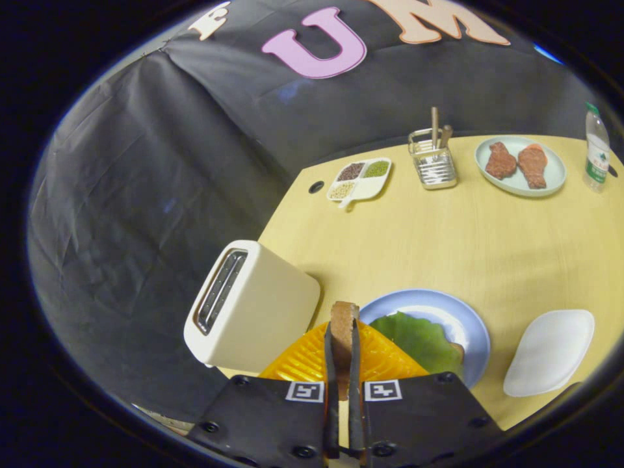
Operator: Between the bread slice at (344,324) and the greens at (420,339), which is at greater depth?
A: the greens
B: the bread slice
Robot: A
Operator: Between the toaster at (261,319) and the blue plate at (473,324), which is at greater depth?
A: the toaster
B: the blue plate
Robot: A
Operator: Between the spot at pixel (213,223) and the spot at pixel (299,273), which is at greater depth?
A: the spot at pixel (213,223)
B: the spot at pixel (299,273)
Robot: A
